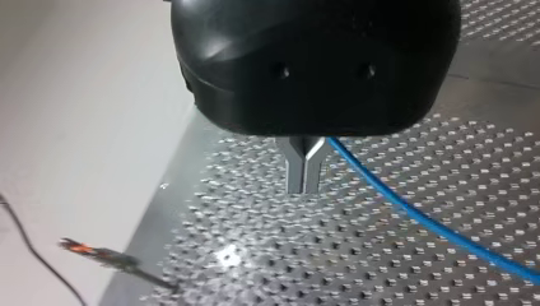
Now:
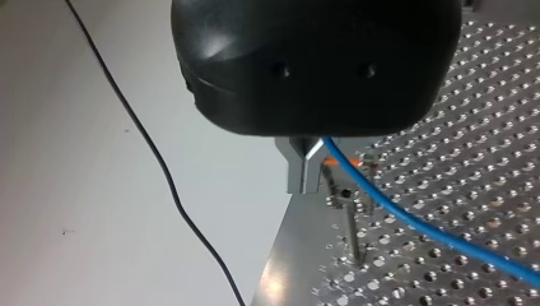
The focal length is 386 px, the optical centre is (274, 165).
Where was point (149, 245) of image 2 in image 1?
hidden
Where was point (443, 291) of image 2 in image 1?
out of view
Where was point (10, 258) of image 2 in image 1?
out of view
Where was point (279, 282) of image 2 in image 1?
out of view
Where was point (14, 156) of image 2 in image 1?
out of view
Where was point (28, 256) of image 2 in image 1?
out of view
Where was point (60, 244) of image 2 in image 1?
out of view
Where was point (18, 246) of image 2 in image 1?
out of view
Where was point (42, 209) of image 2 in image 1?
out of view
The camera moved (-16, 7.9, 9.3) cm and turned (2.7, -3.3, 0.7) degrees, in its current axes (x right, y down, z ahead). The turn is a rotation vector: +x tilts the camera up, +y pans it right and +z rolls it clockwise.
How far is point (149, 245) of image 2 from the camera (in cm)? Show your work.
Match in image 1: hidden, so can't triangulate
Depth ~ 111.9 cm
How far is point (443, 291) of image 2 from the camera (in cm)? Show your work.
Match in image 1: out of view, so can't triangulate
Depth ~ 30.5 cm
